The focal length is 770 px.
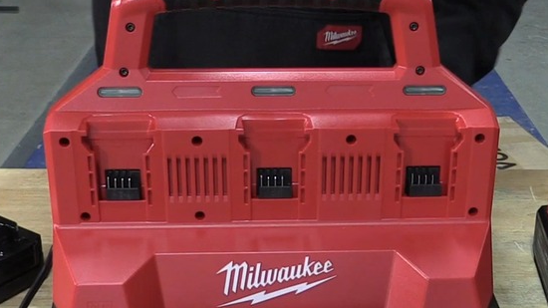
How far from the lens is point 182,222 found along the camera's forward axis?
66cm

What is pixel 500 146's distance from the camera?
5.21ft

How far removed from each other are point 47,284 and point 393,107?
0.41 metres

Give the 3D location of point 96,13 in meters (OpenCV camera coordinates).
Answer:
(-0.25, -0.19, 1.07)

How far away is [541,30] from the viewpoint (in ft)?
14.1

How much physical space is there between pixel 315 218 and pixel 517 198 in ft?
1.43

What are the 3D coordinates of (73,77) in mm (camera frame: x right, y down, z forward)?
(-887, -338, 3417)

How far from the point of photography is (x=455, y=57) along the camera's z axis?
1.09 metres

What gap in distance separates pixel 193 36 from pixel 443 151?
49cm

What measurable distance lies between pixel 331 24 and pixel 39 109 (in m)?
2.25

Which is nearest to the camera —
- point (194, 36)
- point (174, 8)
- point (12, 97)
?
point (174, 8)

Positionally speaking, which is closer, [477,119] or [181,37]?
[477,119]

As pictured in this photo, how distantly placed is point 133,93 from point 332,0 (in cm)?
18

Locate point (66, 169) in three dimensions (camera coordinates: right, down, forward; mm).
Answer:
(-174, 13, 646)

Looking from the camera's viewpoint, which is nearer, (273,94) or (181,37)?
(273,94)

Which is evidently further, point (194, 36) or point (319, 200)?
point (194, 36)

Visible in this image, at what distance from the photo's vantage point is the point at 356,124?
25.5 inches

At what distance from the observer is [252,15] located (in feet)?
3.42

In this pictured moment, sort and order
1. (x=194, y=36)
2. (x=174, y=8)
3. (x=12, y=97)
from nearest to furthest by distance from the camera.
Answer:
(x=174, y=8)
(x=194, y=36)
(x=12, y=97)

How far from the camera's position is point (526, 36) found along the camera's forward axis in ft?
13.7

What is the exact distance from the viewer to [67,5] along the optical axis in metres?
4.64

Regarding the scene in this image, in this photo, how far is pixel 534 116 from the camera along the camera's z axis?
10.4ft

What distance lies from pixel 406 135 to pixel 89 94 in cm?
27
